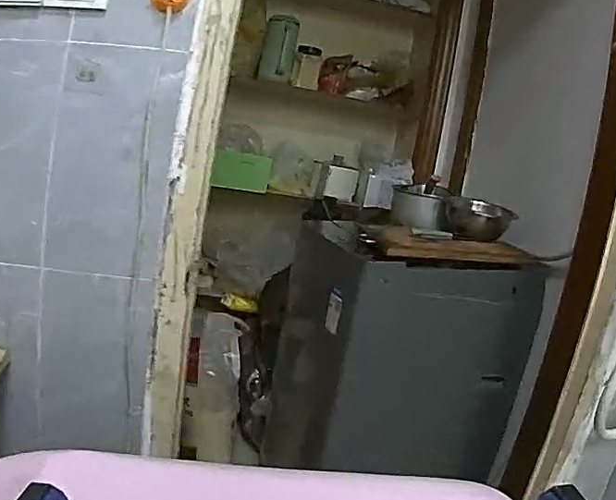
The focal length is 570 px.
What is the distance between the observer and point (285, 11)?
78.51 inches

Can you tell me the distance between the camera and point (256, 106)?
2.049 m

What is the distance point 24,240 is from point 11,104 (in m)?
0.182

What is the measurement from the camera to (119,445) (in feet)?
2.528

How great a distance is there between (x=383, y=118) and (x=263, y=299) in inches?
33.62

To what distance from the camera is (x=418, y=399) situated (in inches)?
49.79

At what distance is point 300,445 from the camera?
1413 mm

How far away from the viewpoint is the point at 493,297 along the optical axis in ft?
4.140

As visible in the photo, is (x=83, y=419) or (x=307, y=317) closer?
(x=83, y=419)

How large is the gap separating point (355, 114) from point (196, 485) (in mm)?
1837

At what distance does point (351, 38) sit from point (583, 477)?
1713 mm

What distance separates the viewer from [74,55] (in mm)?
655

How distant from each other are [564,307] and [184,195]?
711mm

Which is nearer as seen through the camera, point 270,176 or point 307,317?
point 307,317

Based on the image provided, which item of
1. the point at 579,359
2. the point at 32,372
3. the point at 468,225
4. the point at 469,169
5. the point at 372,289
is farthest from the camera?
the point at 469,169

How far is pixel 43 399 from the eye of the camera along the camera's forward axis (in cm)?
73.2

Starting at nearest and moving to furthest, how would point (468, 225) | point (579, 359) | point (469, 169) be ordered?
1. point (579, 359)
2. point (468, 225)
3. point (469, 169)

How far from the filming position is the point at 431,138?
2010 mm

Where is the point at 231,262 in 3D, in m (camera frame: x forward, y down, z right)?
(2.092, 0.043, -0.281)

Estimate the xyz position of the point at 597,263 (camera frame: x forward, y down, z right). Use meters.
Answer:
(0.919, 0.011, 0.513)

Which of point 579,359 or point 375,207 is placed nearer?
point 579,359

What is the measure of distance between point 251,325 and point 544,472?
1.147 meters

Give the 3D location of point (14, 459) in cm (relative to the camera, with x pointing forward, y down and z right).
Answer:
(44.2, 18.3, -26.8)
